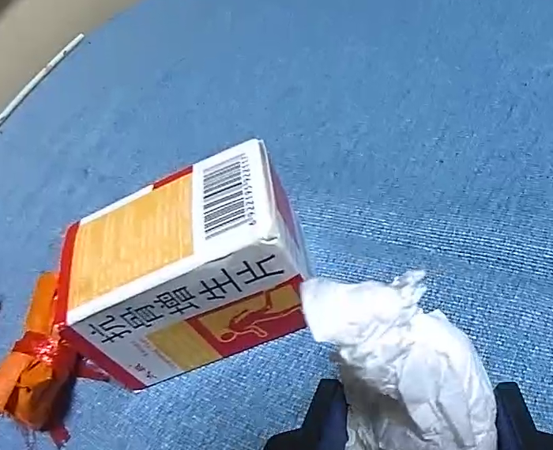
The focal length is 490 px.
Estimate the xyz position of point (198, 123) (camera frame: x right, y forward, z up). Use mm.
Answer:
(-47, 278, 58)

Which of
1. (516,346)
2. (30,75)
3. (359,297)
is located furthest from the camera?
(30,75)

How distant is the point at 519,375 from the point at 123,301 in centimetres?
11.6

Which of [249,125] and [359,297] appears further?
[249,125]

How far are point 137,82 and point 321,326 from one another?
32.3cm

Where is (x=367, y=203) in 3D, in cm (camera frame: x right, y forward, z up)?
(3.5, 18.6, 0.8)

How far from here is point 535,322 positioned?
5.04 inches

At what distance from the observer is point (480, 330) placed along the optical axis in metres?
0.13

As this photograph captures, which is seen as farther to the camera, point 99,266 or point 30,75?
point 30,75

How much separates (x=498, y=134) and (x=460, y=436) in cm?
13.7

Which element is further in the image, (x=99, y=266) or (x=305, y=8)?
(x=305, y=8)

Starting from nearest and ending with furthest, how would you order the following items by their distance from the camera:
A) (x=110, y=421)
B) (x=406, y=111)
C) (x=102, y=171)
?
(x=110, y=421) → (x=406, y=111) → (x=102, y=171)

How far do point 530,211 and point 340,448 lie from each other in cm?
10.8

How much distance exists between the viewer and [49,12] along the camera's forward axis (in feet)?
1.76

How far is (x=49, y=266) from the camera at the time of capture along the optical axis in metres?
0.25

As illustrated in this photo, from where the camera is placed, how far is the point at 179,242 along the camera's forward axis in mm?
138

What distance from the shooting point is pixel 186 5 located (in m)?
0.46

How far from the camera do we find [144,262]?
0.454ft

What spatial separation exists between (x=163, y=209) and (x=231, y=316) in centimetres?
3.9

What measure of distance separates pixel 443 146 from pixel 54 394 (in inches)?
7.38

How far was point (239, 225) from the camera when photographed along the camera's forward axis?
0.437 feet

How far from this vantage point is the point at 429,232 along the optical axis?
0.541 feet

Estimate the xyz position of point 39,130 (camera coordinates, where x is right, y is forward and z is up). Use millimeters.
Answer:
(-219, 398, 85)
